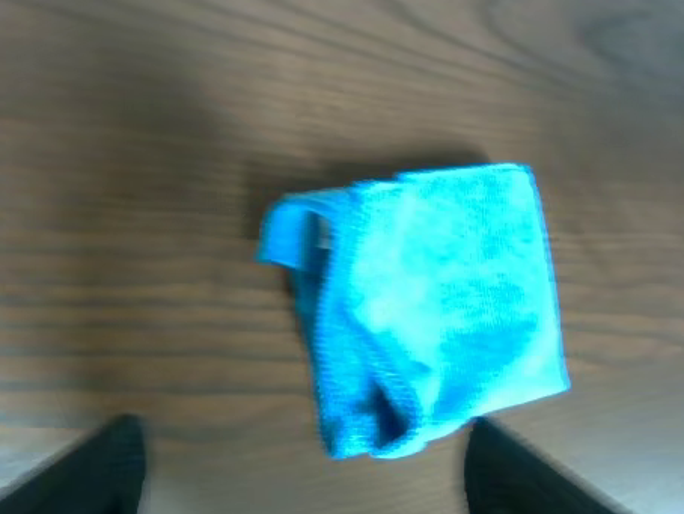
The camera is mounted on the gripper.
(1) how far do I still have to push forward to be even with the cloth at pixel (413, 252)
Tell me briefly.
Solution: About 13.8 cm.
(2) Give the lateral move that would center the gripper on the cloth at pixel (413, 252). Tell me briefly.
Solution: 5.4 cm right, approximately.
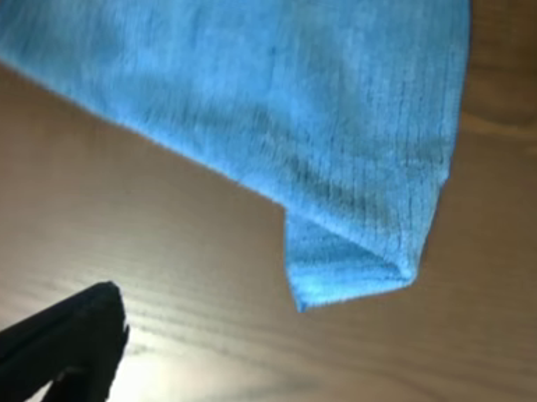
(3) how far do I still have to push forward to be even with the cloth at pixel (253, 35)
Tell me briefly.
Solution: About 21.8 cm.
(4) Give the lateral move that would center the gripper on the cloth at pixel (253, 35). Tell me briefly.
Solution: 5.3 cm left, approximately.
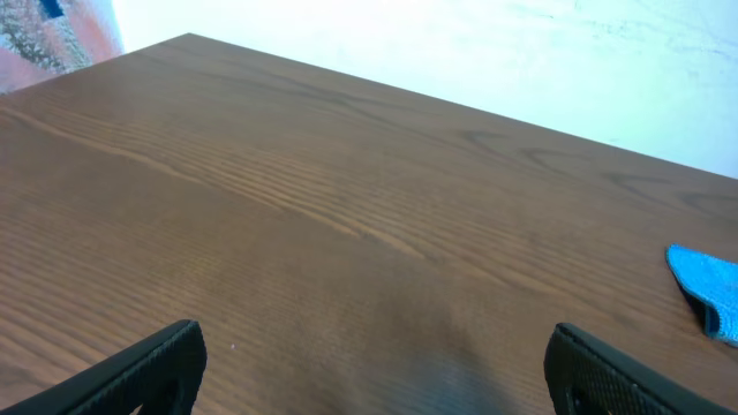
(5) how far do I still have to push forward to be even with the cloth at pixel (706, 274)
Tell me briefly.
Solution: About 21.9 cm.
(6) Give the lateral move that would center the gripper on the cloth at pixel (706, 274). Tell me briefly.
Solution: 31.8 cm right, approximately.
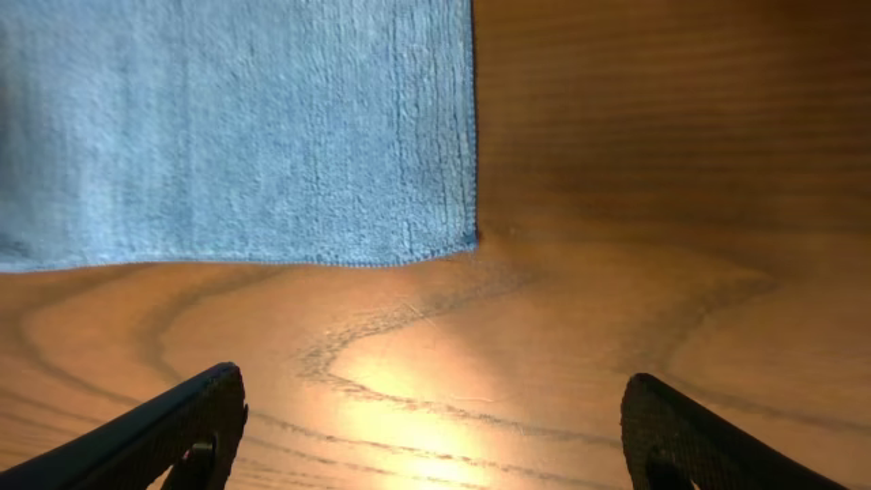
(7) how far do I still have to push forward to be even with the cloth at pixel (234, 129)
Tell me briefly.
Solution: About 13.8 cm.
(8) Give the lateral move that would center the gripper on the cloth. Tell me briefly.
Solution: 9.3 cm left, approximately.
